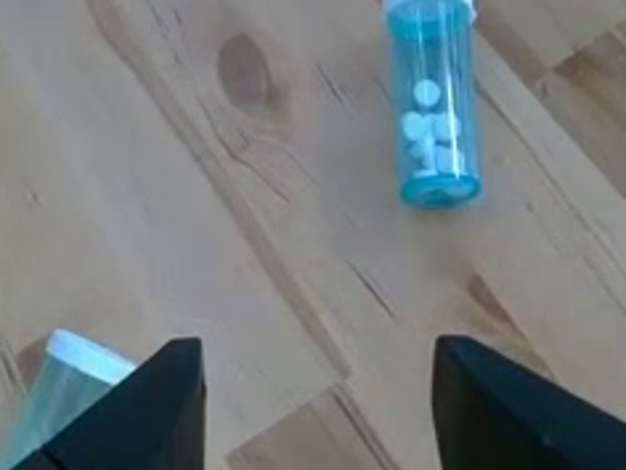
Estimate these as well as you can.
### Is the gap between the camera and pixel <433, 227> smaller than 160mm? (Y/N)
N

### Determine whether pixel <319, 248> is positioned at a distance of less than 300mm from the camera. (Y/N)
Y

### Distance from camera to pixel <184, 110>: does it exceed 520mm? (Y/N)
N

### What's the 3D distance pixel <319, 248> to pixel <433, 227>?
It's about 33mm.

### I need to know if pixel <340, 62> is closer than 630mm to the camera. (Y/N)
Y

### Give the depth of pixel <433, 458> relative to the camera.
It's 229mm away.

